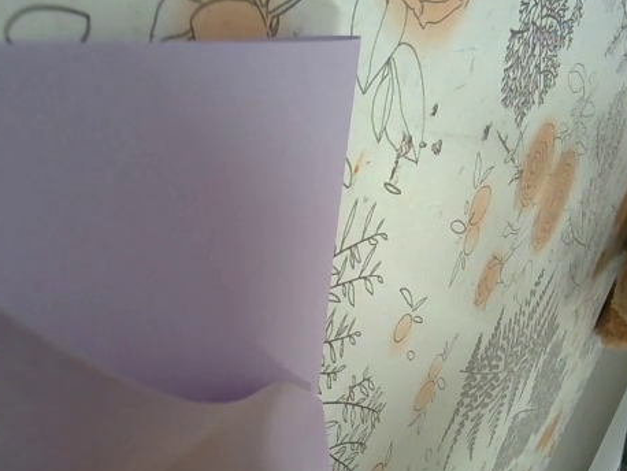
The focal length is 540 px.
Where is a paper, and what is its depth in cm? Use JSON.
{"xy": [132, 195], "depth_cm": 6.3}
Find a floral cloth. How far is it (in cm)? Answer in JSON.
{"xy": [520, 112], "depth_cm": 14.6}
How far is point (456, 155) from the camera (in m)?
0.12
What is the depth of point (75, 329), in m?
0.07
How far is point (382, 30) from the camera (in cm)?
8.7
